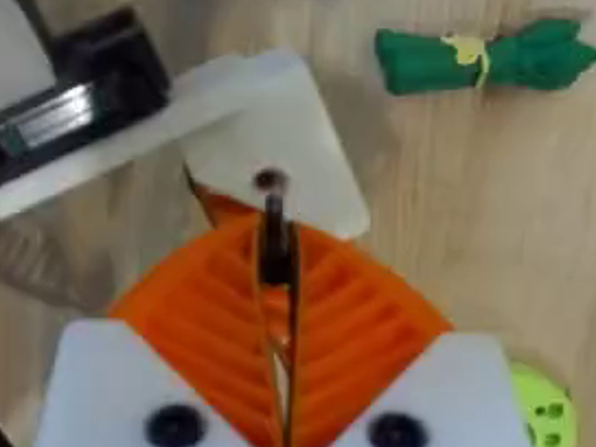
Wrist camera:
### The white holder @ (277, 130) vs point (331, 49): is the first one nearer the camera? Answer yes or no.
Yes

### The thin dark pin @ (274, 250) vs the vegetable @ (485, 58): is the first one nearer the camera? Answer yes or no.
Yes

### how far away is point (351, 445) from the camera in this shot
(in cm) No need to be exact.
14 cm

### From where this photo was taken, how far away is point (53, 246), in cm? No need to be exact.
40 cm

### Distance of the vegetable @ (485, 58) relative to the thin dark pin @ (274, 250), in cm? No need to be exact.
22 cm

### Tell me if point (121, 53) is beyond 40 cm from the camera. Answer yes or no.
No

